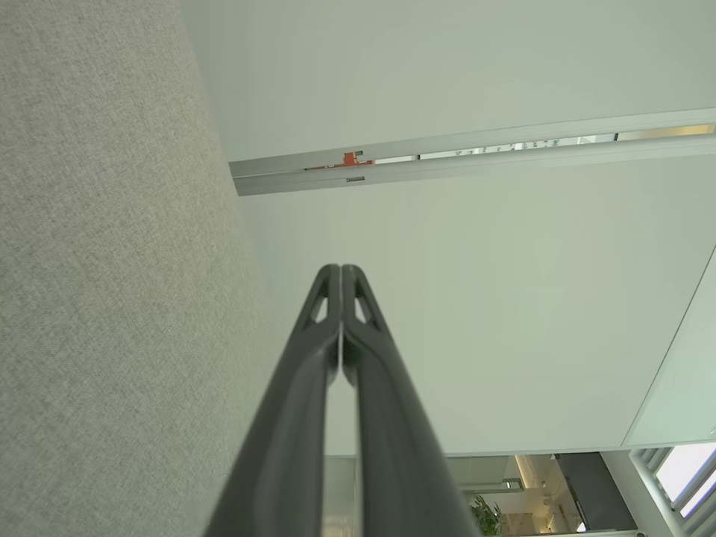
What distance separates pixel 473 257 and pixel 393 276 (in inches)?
6.86

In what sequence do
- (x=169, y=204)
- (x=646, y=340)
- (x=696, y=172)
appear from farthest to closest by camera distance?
(x=646, y=340) > (x=696, y=172) > (x=169, y=204)

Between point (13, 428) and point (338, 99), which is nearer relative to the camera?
point (13, 428)

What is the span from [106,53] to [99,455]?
22.4cm

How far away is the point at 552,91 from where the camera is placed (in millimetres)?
617

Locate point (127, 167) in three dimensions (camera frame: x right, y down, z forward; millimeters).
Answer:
(-139, -61, 206)

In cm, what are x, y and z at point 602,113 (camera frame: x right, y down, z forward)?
(42.1, -26.8, 63.8)

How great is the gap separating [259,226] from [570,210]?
24.85 inches

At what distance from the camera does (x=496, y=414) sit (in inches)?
42.65

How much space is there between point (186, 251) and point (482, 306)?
747 mm

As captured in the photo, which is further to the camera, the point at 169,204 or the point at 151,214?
the point at 169,204

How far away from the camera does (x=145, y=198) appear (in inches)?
8.74

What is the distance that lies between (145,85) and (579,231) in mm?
807

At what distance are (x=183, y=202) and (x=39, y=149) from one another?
119 millimetres

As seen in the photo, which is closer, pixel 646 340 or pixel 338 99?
pixel 338 99

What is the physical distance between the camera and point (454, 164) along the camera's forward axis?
68.7cm

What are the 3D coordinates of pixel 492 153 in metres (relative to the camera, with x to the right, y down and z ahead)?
(0.247, -0.213, 0.679)

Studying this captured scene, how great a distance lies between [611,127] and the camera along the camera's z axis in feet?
2.14

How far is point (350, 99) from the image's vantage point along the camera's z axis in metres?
0.63

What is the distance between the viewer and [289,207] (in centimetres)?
73.6

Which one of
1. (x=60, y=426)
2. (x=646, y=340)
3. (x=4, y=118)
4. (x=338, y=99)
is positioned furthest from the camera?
(x=646, y=340)

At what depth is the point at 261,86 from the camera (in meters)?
0.61

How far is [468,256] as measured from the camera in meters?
0.80
